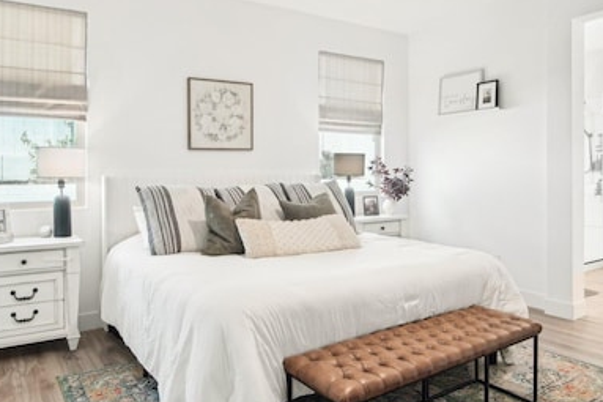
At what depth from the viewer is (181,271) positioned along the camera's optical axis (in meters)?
2.60

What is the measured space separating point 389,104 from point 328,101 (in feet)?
2.67

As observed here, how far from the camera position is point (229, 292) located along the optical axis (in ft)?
7.07

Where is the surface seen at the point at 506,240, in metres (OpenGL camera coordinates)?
(1.89, -0.36, -4.54)

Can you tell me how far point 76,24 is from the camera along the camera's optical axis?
3.68 meters

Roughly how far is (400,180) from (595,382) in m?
2.58

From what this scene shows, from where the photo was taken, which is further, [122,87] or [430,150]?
[430,150]

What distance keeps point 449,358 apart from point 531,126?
113 inches

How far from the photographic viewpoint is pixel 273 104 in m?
4.62

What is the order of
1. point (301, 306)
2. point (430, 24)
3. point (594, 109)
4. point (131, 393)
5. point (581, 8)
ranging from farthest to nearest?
1. point (594, 109)
2. point (430, 24)
3. point (581, 8)
4. point (131, 393)
5. point (301, 306)

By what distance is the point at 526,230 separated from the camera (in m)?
4.37

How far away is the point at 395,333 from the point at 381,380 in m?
0.51

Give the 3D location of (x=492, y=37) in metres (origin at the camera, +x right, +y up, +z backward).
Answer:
(1.81, 1.56, -4.57)

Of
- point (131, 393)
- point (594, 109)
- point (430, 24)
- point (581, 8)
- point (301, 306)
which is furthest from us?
point (594, 109)

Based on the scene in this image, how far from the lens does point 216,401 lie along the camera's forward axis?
6.39ft

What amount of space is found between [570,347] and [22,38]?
14.5 ft

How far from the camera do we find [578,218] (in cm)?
401

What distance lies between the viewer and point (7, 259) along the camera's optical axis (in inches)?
123

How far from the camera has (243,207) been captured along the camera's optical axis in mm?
3401

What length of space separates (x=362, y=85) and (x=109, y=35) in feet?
8.60

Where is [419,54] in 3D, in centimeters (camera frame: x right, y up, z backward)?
(132, 164, -538)

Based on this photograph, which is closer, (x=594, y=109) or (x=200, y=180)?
(x=200, y=180)

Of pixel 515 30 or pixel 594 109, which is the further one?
pixel 594 109
